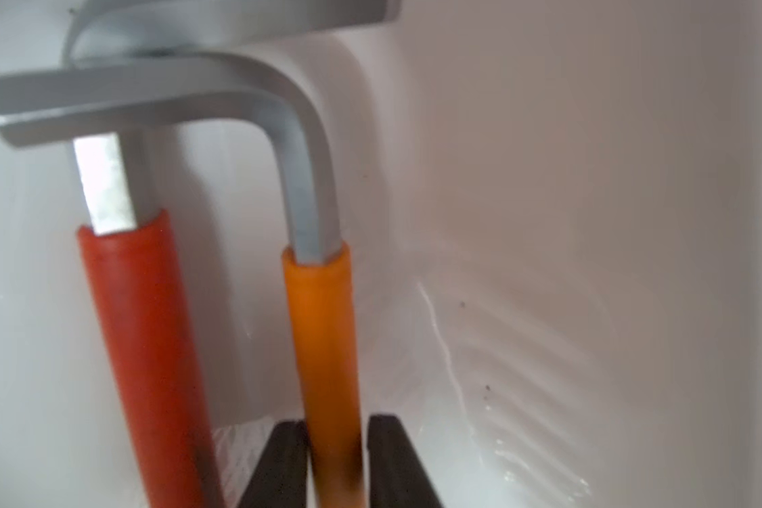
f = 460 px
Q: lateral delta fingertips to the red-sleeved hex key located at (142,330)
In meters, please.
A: 0.031 meters to the left
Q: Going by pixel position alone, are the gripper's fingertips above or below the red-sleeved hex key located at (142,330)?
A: below
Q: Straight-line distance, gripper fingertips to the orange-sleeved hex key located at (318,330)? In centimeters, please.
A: about 3.6 centimeters
